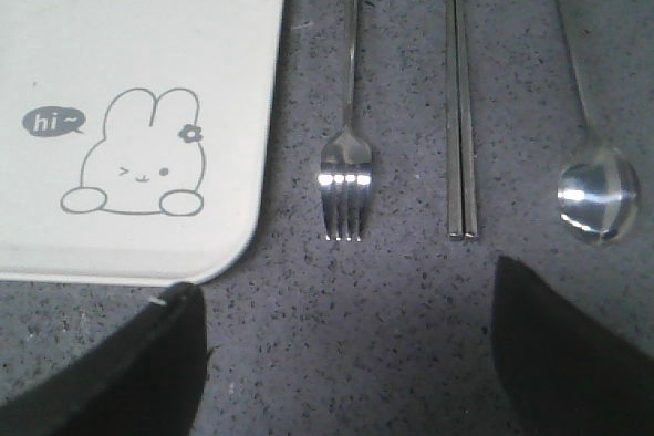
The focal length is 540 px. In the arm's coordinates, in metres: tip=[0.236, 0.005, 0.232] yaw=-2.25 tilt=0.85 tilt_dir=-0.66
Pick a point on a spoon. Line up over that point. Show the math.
Spoon: at (600, 186)
Spot straight below the gripper: (364, 387)
Gap right in the image ≈ 0.114 m
Gap up in the image ≈ 0.086 m
Image right, in the arm's axes = (cos(yaw), sin(yaw)) = (cos(-2.25), sin(-2.25)) = (-0.628, -0.778)
Image up, in the arm's axes = (-sin(yaw), cos(yaw)) = (0.778, -0.628)
Move = gap right × image right + gap up × image up = 0.114 × (-0.628, -0.778) + 0.086 × (0.778, -0.628) = (-0.005, -0.143) m
New position = tip + move = (0.236, 0.005) + (-0.005, -0.143) = (0.231, -0.138) m
Distance to move = √((-0.005)² + (-0.143)²) = 0.143 m
Already lined up (within 0.02 m)? 0.143 ≥ 0.02, so no
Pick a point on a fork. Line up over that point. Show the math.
Fork: at (346, 155)
Spot straight below the gripper: (364, 387)
Gap right in the image ≈ -0.005 m
Gap up in the image ≈ 0.104 m
Image right, in the arm's axes = (cos(yaw), sin(yaw)) = (cos(-2.25), sin(-2.25)) = (-0.628, -0.778)
Image up, in the arm's axes = (-sin(yaw), cos(yaw)) = (0.778, -0.628)
Move = gap right × image right + gap up × image up = -0.005 × (-0.628, -0.778) + 0.104 × (0.778, -0.628) = (0.084, -0.061) m
New position = tip + move = (0.236, 0.005) + (0.084, -0.061) = (0.320, -0.056) m
Distance to move = √(0.084² + (-0.061)²) = 0.104 m
Already lined up (within 0.02 m)? 0.104 ≥ 0.02, so no
